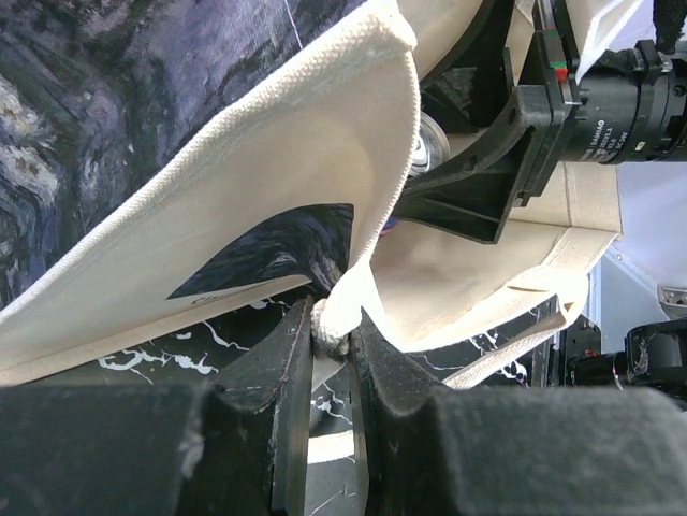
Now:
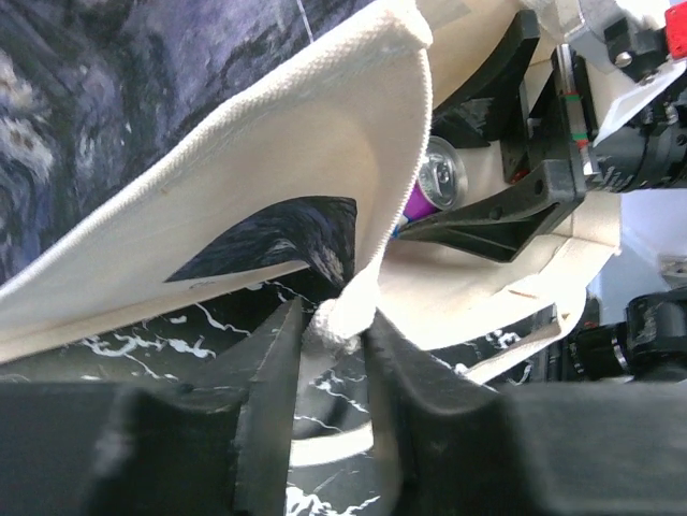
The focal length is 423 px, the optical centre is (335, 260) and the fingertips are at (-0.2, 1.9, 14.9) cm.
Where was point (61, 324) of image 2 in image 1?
[66, 348]
